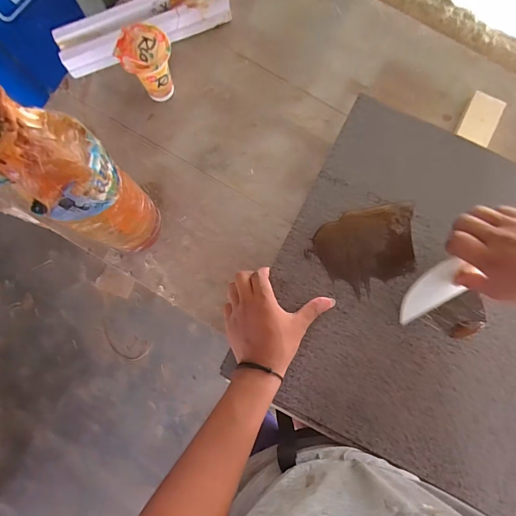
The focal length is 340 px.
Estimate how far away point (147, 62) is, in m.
0.473
